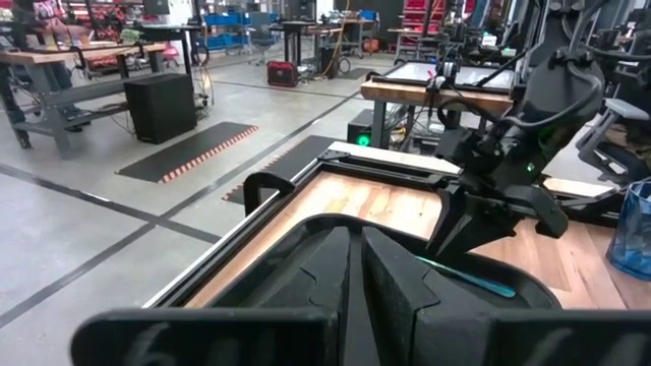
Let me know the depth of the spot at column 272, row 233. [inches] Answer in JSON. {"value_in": 20.9}
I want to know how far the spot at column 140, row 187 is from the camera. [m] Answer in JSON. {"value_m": 2.406}
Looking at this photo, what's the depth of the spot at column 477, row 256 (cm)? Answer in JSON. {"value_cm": 45.3}
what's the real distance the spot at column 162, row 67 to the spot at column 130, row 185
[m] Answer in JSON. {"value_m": 1.787}
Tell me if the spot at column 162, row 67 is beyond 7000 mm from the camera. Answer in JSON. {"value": false}
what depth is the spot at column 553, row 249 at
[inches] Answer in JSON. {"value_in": 20.1}
